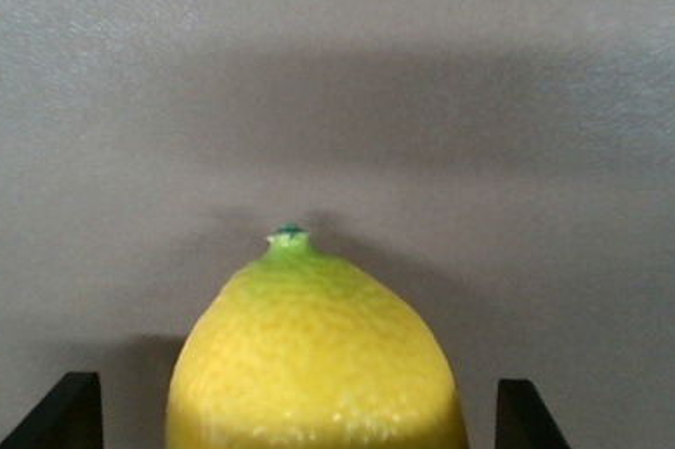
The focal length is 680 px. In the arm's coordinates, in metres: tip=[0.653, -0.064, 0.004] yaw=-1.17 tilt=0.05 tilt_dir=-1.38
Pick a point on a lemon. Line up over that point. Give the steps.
Lemon: pixel (320, 439)
Going straight down, the gripper lands at: (299, 410)
Gap right in the image ≈ 0.004 m
Gap up in the image ≈ 0.018 m (measured parallel to the ground, though from here the point appears below the landing spot)
Image right, in the arm's axes = (cos(yaw), sin(yaw)) = (cos(-1.17), sin(-1.17)) = (0.390, -0.921)
Image up, in the arm's axes = (-sin(yaw), cos(yaw)) = (0.921, 0.390)
Move = gap right · image right + gap up · image up = 0.004 · (0.390, -0.921) + 0.018 · (0.921, 0.390) = (0.018, 0.003) m
Goal = tip + move = (0.653, -0.064) + (0.018, 0.003) = (0.671, -0.061) m
Length of the move = √(0.018² + 0.003²) = 0.018 m
Already lined up (within 0.02 m)? 0.018 < 0.02, so yes
